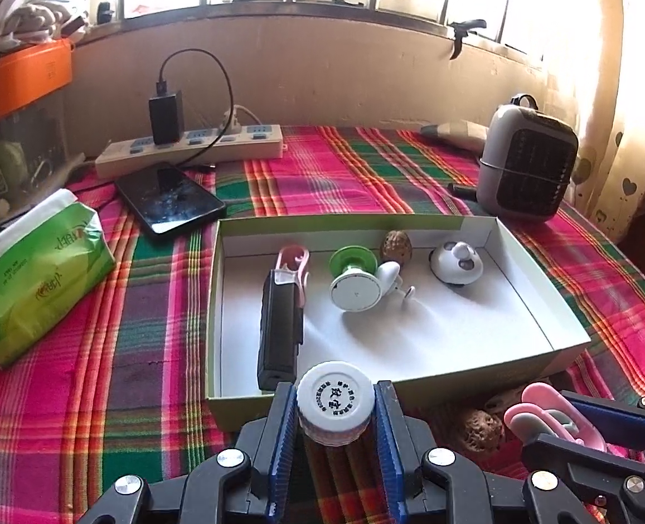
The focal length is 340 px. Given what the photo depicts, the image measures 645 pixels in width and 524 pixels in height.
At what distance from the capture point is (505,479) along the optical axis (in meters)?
0.06

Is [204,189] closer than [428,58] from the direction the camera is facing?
Yes

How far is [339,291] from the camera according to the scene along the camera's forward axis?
216 mm

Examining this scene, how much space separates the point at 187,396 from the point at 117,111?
51.6 centimetres

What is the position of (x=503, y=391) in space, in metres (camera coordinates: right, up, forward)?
(0.115, -0.079, 0.184)

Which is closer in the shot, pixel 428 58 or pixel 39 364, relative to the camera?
pixel 39 364

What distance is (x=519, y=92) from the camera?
1.951 feet

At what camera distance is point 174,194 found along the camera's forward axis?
325mm

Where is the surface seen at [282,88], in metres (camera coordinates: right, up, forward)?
(-0.068, 0.296, 0.530)

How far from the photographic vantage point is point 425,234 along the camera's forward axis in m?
0.28

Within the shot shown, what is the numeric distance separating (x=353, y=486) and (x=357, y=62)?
599 mm

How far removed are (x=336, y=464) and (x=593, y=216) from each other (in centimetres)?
103.2

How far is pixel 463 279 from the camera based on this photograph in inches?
9.90

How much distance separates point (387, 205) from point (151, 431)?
29.6cm

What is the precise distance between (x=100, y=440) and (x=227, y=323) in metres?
0.11

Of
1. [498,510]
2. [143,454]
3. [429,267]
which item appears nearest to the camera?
[498,510]

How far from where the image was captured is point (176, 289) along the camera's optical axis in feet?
0.78

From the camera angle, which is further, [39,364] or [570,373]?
[570,373]

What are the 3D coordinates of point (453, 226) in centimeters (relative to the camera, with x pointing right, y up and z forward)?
(11.3, 3.3, 28.4)

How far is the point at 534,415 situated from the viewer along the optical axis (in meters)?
0.10

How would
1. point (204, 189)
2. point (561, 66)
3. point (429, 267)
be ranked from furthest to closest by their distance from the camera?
point (561, 66) > point (204, 189) > point (429, 267)

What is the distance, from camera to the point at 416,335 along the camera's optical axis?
8.56 inches

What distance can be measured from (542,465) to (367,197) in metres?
0.31
